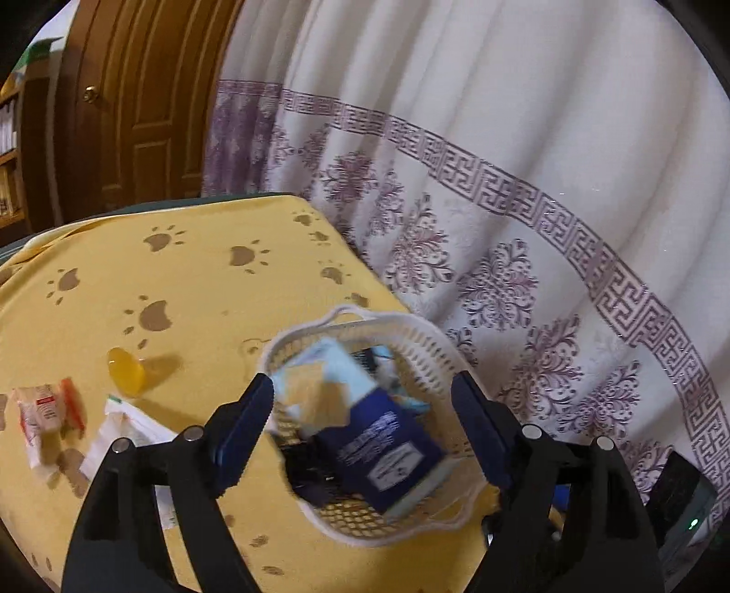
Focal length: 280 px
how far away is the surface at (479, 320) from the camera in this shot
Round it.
roughly 39 centimeters
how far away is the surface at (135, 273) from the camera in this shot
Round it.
roughly 26 centimeters
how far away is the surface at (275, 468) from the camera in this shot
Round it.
roughly 19 centimeters
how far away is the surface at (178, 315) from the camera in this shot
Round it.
roughly 25 centimeters
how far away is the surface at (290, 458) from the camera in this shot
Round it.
roughly 12 centimeters
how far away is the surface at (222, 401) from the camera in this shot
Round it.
roughly 21 centimeters
